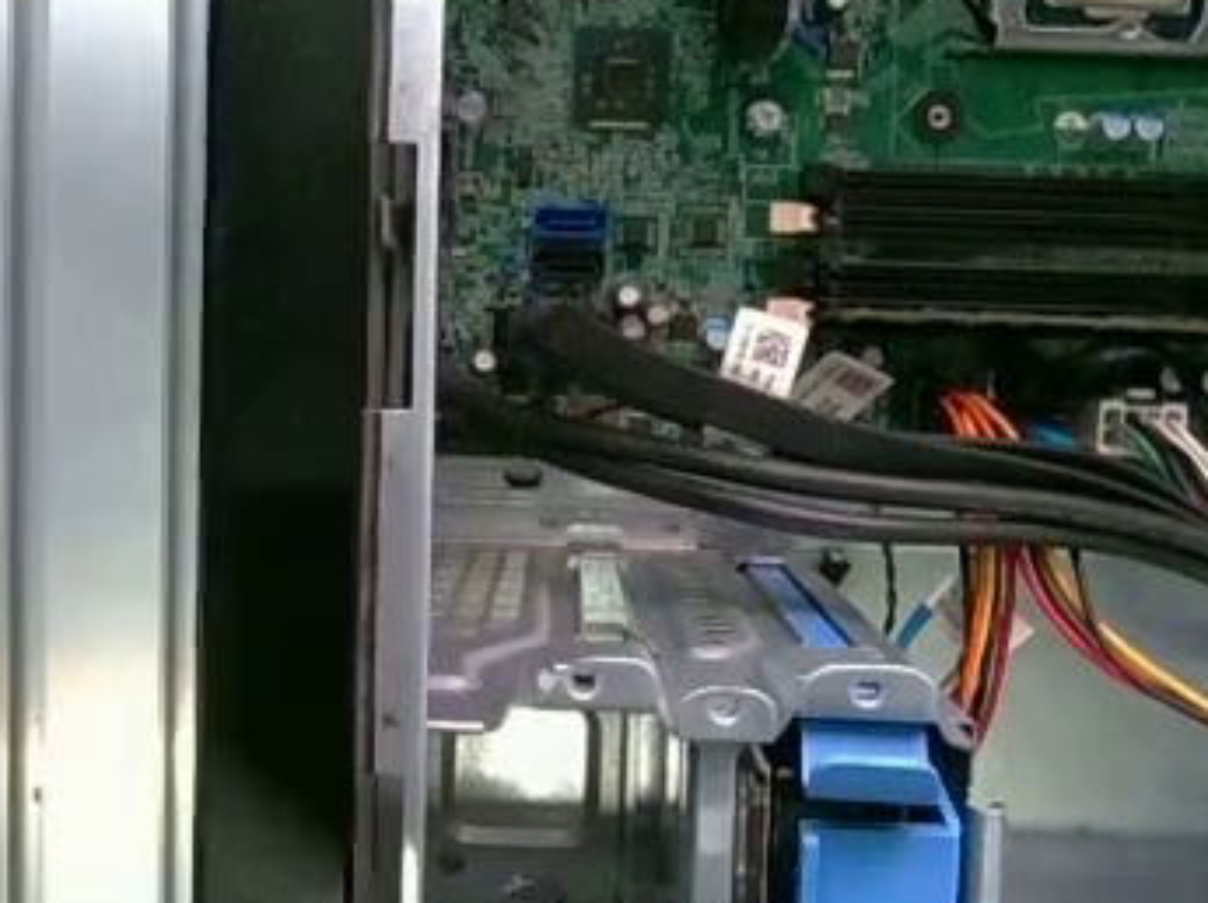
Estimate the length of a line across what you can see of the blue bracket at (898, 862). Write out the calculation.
Real size ≈ 2.1 cm
Opposite edges: (800, 858), (961, 866)
Size in pixels = √((961 − 800)² + (866 − 858)²) = 161 px
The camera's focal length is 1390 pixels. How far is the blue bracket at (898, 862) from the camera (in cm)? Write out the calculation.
Depth = focal length × real size / size in pixels = 1390 × 2.1 / 161 = 18.1 cm
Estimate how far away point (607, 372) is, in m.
0.26
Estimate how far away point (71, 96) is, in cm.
33.5
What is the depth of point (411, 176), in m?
0.17
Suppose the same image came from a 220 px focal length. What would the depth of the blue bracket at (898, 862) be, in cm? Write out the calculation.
Depth = focal length × real size / size in pixels = 220 × 2.1 / 161 = 2.9 cm
